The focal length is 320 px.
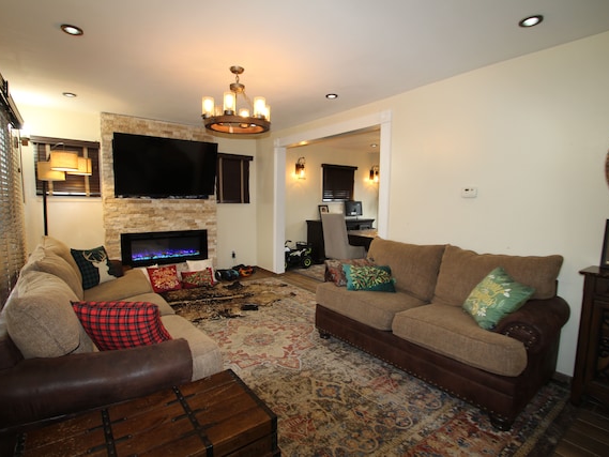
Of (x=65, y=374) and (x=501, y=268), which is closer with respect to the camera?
(x=65, y=374)

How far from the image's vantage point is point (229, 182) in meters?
5.95

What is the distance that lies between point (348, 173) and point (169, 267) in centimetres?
472

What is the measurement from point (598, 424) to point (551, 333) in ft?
2.10

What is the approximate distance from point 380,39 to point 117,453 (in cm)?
287

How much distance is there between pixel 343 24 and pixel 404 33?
0.48 m

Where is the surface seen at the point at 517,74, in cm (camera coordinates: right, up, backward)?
(182, 132, -279)

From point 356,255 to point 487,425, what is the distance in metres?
3.40

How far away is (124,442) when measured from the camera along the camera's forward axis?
1.18m

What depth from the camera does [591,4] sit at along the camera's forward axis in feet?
6.63

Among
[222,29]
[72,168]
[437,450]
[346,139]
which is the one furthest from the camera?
[346,139]

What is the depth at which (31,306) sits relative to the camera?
1407 millimetres

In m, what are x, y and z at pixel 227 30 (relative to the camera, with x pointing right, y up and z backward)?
(-0.56, 1.44, -2.32)

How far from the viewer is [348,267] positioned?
3.23m

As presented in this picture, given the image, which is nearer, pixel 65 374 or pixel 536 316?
pixel 65 374

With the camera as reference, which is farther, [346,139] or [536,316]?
[346,139]

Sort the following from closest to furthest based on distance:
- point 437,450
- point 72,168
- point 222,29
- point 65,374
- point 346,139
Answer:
point 65,374 < point 437,450 < point 222,29 < point 72,168 < point 346,139

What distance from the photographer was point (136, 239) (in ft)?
16.4

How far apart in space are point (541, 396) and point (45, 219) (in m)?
5.69

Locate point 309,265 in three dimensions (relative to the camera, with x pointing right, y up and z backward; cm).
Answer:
(11, -76, -656)

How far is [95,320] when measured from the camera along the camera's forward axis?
1598mm

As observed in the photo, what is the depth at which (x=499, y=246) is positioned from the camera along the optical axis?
2954 millimetres

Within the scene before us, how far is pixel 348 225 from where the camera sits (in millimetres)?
7356
